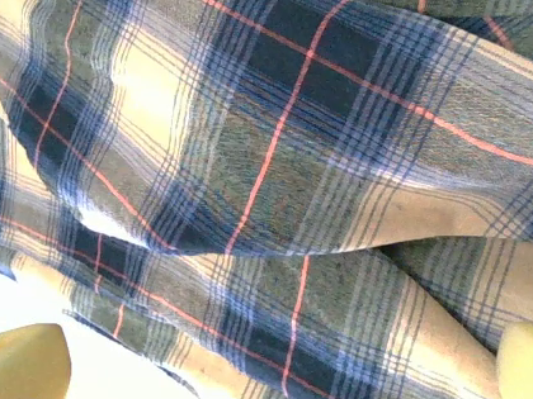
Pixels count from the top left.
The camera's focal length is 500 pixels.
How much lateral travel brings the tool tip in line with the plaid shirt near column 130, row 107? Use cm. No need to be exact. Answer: Roughly 7 cm to the left.
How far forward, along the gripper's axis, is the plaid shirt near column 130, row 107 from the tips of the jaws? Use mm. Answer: Roughly 164 mm.
